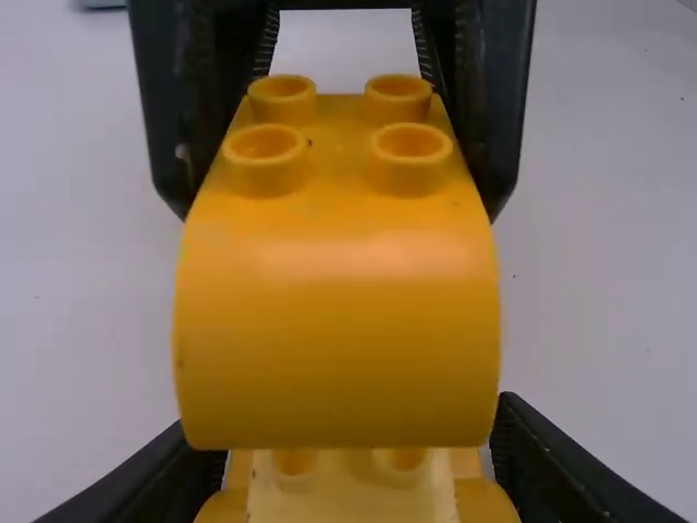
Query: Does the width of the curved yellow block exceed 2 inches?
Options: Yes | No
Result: No
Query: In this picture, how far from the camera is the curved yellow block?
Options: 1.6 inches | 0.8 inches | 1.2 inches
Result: 1.6 inches
